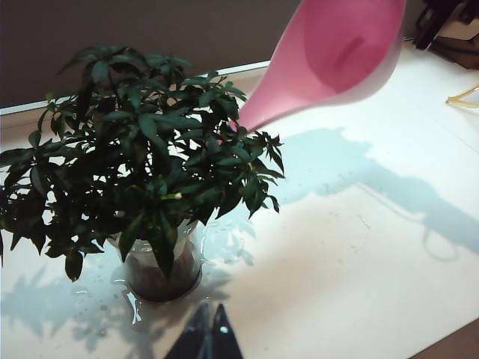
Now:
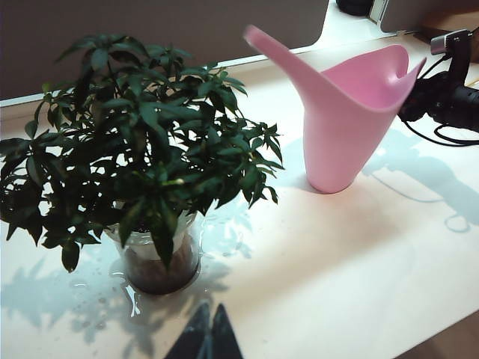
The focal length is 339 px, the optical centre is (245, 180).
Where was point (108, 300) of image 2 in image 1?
[110, 307]
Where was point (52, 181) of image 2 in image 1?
[56, 190]
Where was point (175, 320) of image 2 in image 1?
[176, 327]
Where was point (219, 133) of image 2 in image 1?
[219, 142]
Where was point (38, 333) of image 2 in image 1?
[40, 341]
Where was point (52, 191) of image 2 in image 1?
[55, 200]
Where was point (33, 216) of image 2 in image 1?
[36, 225]
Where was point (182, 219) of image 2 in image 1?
[184, 227]
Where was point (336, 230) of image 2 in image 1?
[337, 237]
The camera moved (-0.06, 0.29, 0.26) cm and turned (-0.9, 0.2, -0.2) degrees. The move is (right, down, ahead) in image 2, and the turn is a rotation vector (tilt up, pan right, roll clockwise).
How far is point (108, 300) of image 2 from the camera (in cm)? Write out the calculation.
Match in image 1: (110, 307)
Lens distortion: small
Corrected for the turn = (110, 307) rotated by (0.9, -0.2, 0.2) degrees = (109, 301)
Disparity in x = 109 - 108 = 1 px, too small to triangulate
Depth by eye: about 44.7 cm
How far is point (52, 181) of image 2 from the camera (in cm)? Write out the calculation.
Match in image 1: (56, 190)
Lens distortion: small
Corrected for the turn = (56, 190) rotated by (0.9, -0.2, 0.2) degrees = (54, 184)
Disparity in y = 184 - 181 = 3 px, too small to triangulate
Depth by eye: about 26.3 cm
